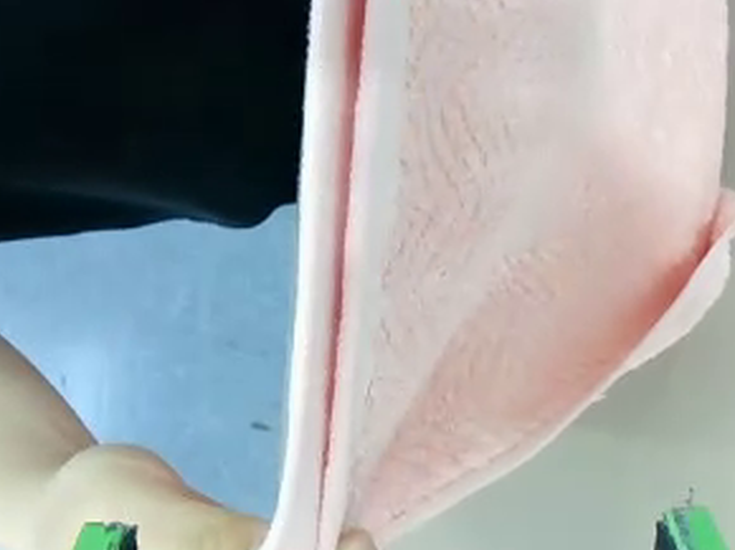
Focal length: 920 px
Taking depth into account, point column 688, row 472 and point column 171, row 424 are 63.5 inches apart.
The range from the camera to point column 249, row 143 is 26.7 inches.
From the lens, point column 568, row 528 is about 23.5 inches away.
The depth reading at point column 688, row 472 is 21.6 inches.
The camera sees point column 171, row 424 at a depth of 79.2 inches.
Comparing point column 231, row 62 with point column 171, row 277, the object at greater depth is point column 171, row 277.
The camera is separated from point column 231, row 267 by 74.0 inches.
